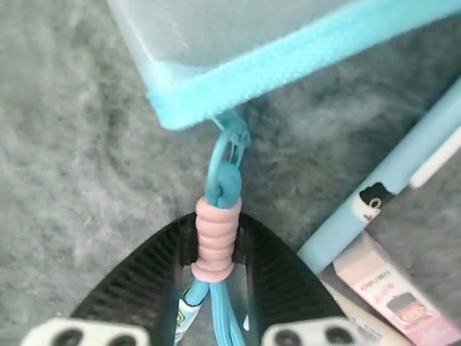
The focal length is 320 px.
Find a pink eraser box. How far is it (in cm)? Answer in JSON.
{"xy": [392, 289], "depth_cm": 11.4}
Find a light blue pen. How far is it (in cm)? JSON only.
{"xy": [404, 169], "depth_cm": 10.1}
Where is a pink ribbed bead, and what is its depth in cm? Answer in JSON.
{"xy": [216, 241], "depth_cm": 11.0}
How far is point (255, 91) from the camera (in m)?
0.076
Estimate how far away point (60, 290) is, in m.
0.134
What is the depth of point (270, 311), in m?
0.083
